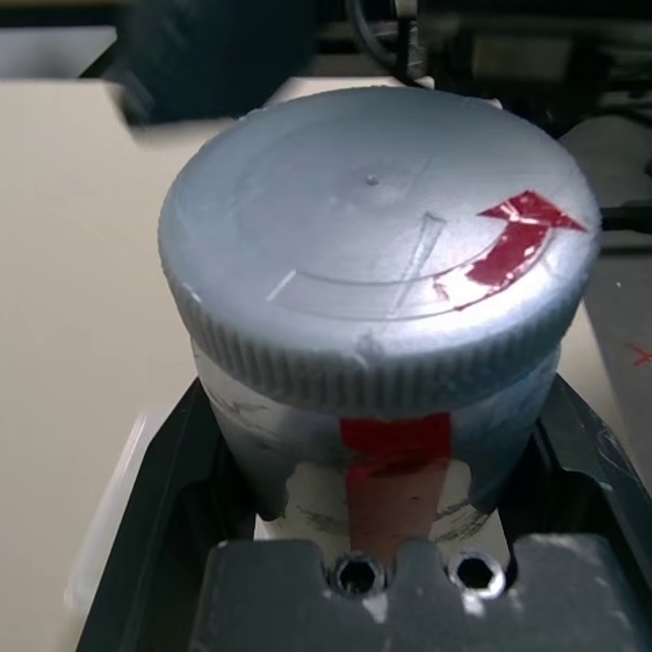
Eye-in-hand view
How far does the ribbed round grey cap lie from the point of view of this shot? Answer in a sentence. Along the camera's viewing axis, the ribbed round grey cap is 7.0 centimetres out.
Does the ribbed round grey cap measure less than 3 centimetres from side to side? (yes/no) no
